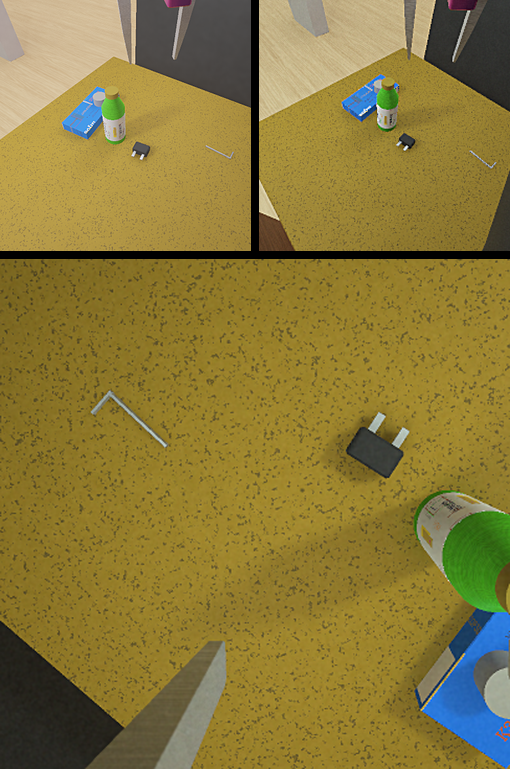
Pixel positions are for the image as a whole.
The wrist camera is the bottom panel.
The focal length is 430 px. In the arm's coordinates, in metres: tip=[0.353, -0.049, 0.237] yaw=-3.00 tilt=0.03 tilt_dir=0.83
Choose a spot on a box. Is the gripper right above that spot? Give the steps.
Box: at (493, 631)
Spot straight below the gripper: (347, 512)
Gap right in the picture ≈ 0.110 m
Gap up in the picture ≈ -0.087 m
Picture right, in the arm's axes = (cos(yaw), sin(yaw)) = (cos(-3.00), sin(-3.00)) = (-0.990, -0.141)
Picture up, in the arm's axes = (-sin(yaw), cos(yaw)) = (0.141, -0.990)
Move = gap right * picture right + gap up * picture up = 0.110 * (-0.990, -0.141) + (-0.087) * (0.141, -0.990) = (-0.121, 0.071) m
Goal = tip + move = (0.353, -0.049) + (-0.121, 0.071) = (0.232, 0.022) m
Distance to move = sqrt((-0.121)^2 + 0.071^2) = 0.140 m
Lined up (within 0.02 m)? 0.140 >= 0.02, so no
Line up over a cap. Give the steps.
Cap: at (499, 686)
Spot straight below the gripper: (347, 512)
Gap right in the picture ≈ 0.106 m
Gap up in the picture ≈ -0.116 m
Picture right, in the arm's axes = (cos(yaw), sin(yaw)) = (cos(-3.00), sin(-3.00)) = (-0.990, -0.141)
Picture up, in the arm's axes = (-sin(yaw), cos(yaw)) = (0.141, -0.990)
Move = gap right * picture right + gap up * picture up = 0.106 * (-0.990, -0.141) + (-0.116) * (0.141, -0.990) = (-0.121, 0.100) m
Goal = tip + move = (0.353, -0.049) + (-0.121, 0.100) = (0.232, 0.051) m
Distance to move = sqrt((-0.121)^2 + 0.100^2) = 0.157 m
Lined up before the move (within 0.02 m)? 0.157 >= 0.02, so no
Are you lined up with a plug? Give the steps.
Plug: at (377, 448)
Spot straight below the gripper: (347, 512)
Gap right in the picture ≈ 0.023 m
Gap up in the picture ≈ 0.053 m
Picture right, in the arm's axes = (cos(yaw), sin(yaw)) = (cos(-3.00), sin(-3.00)) = (-0.990, -0.141)
Picture up, in the arm's axes = (-sin(yaw), cos(yaw)) = (0.141, -0.990)
Move = gap right * picture right + gap up * picture up = 0.023 * (-0.990, -0.141) + 0.053 * (0.141, -0.990) = (-0.015, -0.056) m
Goal = tip + move = (0.353, -0.049) + (-0.015, -0.056) = (0.338, -0.105) m
Distance to move = sqrt((-0.015)^2 + (-0.056)^2) = 0.058 m
Lined up (within 0.02 m)? 0.058 >= 0.02, so no
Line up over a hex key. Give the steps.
Hex key: at (131, 413)
Spot straight below the gripper: (347, 512)
Gap right in the picture ≈ -0.175 m
Gap up in the picture ≈ 0.084 m
Picture right, in the arm's axes = (cos(yaw), sin(yaw)) = (cos(-3.00), sin(-3.00)) = (-0.990, -0.141)
Picture up, in the arm's axes = (-sin(yaw), cos(yaw)) = (0.141, -0.990)
Move = gap right * picture right + gap up * picture up = -0.175 * (-0.990, -0.141) + 0.084 * (0.141, -0.990) = (0.185, -0.058) m
Goal = tip + move = (0.353, -0.049) + (0.185, -0.058) = (0.538, -0.107) m
Distance to move = sqrt(0.185^2 + (-0.058)^2) = 0.194 m
Lined up before the move (within 0.02 m)? 0.194 >= 0.02, so no
